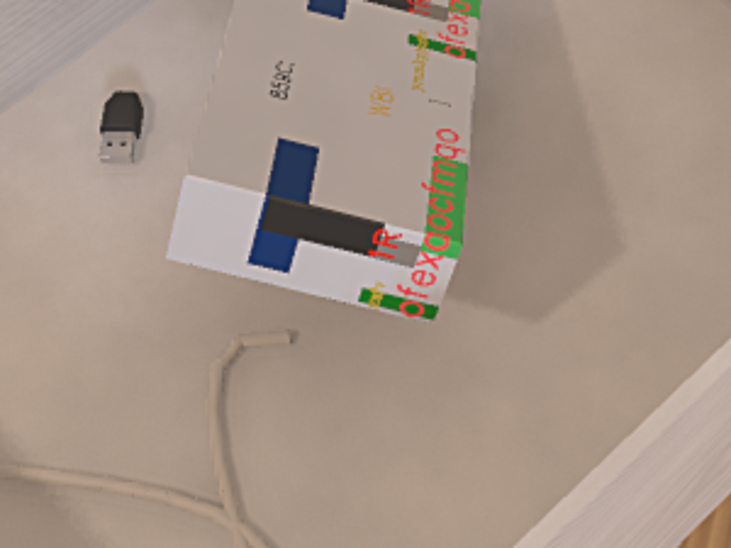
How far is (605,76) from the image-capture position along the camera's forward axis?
0.634 metres

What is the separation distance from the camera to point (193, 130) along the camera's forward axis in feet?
2.076

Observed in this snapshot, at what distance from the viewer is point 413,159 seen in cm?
52.1

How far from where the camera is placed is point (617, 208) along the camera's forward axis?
60.4cm

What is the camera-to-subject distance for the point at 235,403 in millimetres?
573

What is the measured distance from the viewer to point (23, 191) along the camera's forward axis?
62.3 cm

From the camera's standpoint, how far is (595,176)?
61.1 cm

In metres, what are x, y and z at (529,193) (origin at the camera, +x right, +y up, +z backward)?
(0.060, 0.029, -0.609)

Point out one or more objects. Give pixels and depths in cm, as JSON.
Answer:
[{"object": "box", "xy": [339, 103], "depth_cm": 53.2}, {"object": "plug", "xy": [120, 127], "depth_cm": 62.4}]

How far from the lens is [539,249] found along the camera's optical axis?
1.958ft
